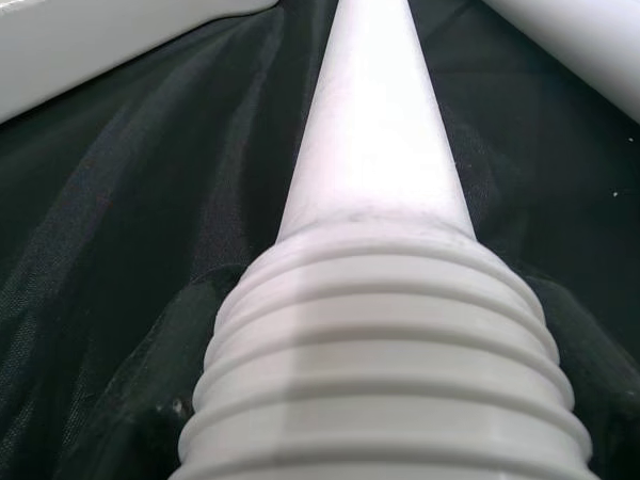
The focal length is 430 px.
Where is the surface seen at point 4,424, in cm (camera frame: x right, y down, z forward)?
(-7.2, 4.2, 9.9)

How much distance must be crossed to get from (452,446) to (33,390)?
0.336 feet

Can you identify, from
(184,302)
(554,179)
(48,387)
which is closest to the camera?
(184,302)

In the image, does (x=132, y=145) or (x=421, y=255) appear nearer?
(x=421, y=255)

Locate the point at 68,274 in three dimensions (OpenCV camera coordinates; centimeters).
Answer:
(-7.3, 1.0, 12.4)

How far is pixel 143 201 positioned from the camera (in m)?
0.142

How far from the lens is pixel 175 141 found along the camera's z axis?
0.163 metres

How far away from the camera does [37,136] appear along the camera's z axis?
0.540 ft

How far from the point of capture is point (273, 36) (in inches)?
8.76

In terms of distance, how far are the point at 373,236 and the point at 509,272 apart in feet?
0.068

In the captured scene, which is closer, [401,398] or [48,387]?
[401,398]

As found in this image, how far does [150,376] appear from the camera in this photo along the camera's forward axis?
0.061 meters

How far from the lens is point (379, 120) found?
0.094 m

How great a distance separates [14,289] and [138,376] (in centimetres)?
8.4

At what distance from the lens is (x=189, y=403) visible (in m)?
0.060

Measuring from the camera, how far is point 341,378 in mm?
51

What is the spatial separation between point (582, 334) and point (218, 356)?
0.182 ft

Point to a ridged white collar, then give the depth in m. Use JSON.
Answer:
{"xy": [381, 388], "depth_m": 0.051}
